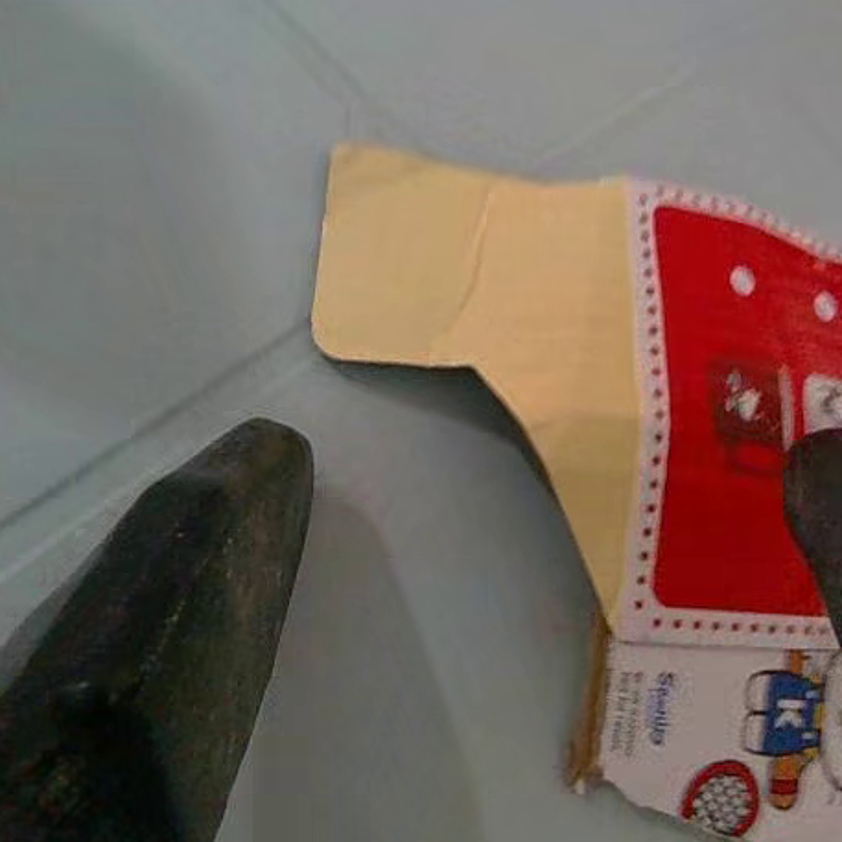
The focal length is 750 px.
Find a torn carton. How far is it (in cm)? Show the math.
Pixel: (673, 446)
Edge pixels: (610, 779), (644, 183)
Apparent size = sqrt((644 - 610)^2 + (779 - 183)^2) = 597 px
Actual size ≈ 10.0 cm
Depth = focal length * actual size / apparent size = 750 * 10.0 / 597 = 12.6 cm
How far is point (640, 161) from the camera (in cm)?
16.0
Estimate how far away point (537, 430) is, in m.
0.118
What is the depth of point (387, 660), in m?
0.105
